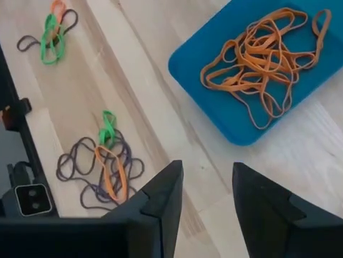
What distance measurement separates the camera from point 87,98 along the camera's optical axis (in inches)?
14.21

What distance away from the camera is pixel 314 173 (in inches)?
9.50

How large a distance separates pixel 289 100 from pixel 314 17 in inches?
4.13

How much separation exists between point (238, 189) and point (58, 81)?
373mm

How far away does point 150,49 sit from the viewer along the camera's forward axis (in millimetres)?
338

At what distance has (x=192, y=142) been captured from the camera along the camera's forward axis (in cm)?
29.3

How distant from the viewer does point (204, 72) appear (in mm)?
297

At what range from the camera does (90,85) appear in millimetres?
363

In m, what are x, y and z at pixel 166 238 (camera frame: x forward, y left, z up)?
(0.067, 0.001, -0.032)

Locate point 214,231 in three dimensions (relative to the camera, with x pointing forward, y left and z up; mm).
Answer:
(266, -50, -119)

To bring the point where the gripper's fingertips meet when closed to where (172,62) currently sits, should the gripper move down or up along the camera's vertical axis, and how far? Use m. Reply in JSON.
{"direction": "up", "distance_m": 0.090}

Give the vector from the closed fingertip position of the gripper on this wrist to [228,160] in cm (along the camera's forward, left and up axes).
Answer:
(16.6, -5.0, -1.9)

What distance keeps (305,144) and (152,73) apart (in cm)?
21.6

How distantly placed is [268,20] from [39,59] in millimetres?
367

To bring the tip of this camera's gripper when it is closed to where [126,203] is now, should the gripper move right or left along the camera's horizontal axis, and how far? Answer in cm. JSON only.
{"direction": "left", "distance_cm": 3.1}

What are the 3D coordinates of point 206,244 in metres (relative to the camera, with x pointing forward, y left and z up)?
(0.267, -0.041, -0.134)

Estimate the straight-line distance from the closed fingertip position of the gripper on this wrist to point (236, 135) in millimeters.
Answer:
176

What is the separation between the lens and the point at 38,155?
37.3 cm

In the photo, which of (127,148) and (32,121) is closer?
(127,148)

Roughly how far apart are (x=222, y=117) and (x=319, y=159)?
4.62 inches

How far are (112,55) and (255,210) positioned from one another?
335mm

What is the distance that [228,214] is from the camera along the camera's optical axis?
10.40 inches

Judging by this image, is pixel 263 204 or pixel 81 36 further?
pixel 81 36

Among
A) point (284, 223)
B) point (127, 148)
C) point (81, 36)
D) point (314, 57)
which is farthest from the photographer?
point (81, 36)

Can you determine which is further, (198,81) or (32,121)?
(32,121)

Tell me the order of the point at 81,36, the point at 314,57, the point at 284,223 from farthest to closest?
the point at 81,36 → the point at 314,57 → the point at 284,223

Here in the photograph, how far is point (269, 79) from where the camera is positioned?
26.8 centimetres
